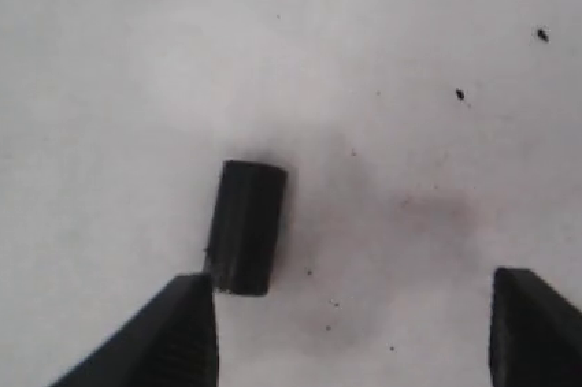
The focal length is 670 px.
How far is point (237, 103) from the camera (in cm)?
19.0
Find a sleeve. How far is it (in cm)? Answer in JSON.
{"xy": [247, 226], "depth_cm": 17.0}
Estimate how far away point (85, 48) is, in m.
0.191
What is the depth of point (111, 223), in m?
0.183
